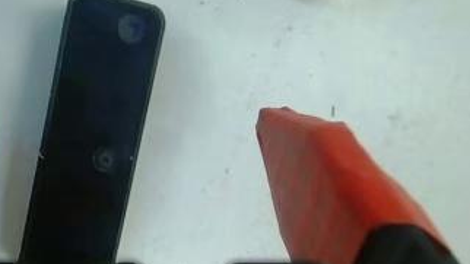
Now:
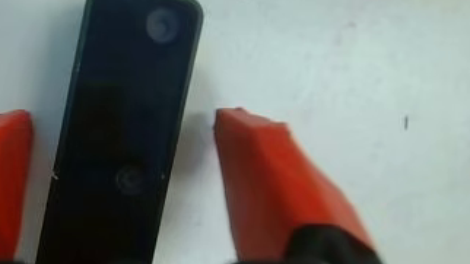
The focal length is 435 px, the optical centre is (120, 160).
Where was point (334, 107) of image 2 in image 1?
[275, 98]
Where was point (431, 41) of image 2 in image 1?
[355, 43]
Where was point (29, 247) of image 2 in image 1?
[15, 218]
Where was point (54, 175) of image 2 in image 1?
[41, 155]
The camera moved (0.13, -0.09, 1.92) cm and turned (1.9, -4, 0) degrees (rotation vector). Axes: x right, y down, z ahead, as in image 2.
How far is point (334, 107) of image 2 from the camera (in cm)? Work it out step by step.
Match in image 1: (275, 98)
Lens distortion: small
With the camera's turn undone = (275, 98) rotated by (-1.9, 4, 0) degrees = (309, 111)
Parallax in x = 309 - 334 = -25 px
Pixels from centre = 309 - 120 = 189 px
Depth = (focal length · move right - pixels from centre · move ahead) / parallax = (435 · 0.13 - 189 · 1.92) / (-25) = (56.55 - 362.88) / (-25) = -306.33 / (-25) = 12.3 cm
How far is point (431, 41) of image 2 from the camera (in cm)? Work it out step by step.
Match in image 1: (355, 43)
Lens distortion: small
With the camera's turn undone = (355, 43) rotated by (-1.9, 4, 0) degrees = (394, 54)
Parallax in x = 394 - 431 = -37 px
Pixels from centre = 394 - 120 = 274 px
Depth = (focal length · move right - pixels from centre · move ahead) / parallax = (435 · 0.13 - 274 · 1.92) / (-37) = (56.55 - 526.08) / (-37) = -469.53 / (-37) = 12.7 cm
